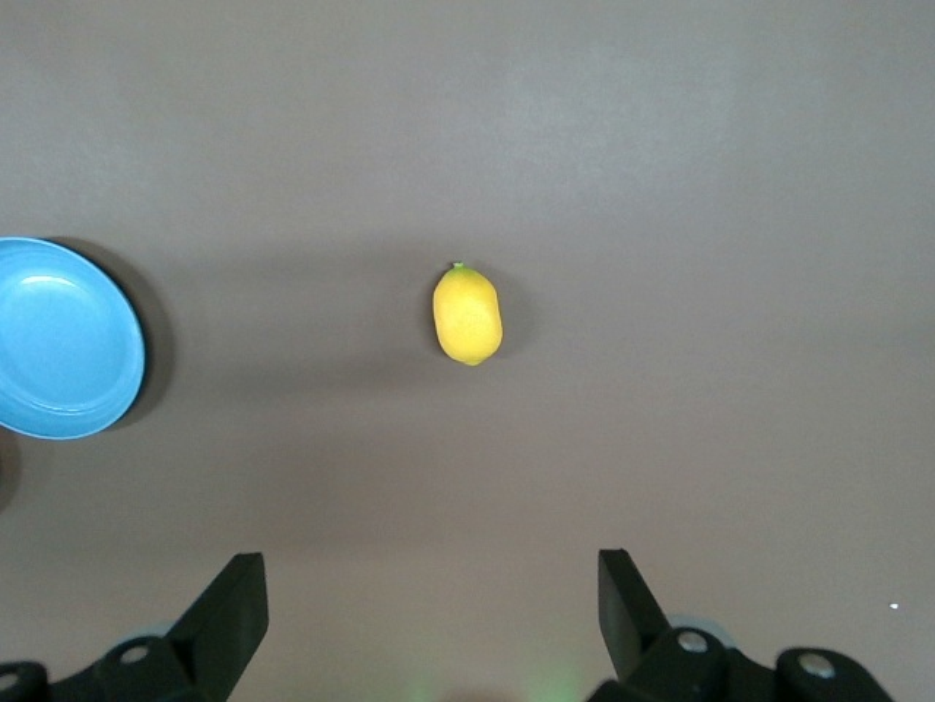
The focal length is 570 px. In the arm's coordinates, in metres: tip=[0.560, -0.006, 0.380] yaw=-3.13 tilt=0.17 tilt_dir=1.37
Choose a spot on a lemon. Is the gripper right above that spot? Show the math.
Lemon: pixel (469, 328)
Spot straight below the gripper: (468, 315)
Offset right in the image ≈ 0.002 m
Offset up in the image ≈ -0.011 m
Image right, in the arm's axes = (cos(yaw), sin(yaw)) = (cos(-3.13), sin(-3.13)) = (-1.000, -0.012)
Image up, in the arm's axes = (-sin(yaw), cos(yaw)) = (0.012, -1.000)
Move = offset right * image right + offset up * image up = 0.002 * (-1.000, -0.012) + (-0.011) * (0.012, -1.000) = (-0.002, 0.011) m
New position = tip + move = (0.560, -0.006) + (-0.002, 0.011) = (0.558, 0.005) m
Length of the move = sqrt((-0.002)^2 + 0.011^2) = 0.011 m
Lined up (within 0.02 m)? 0.011 < 0.02, so yes
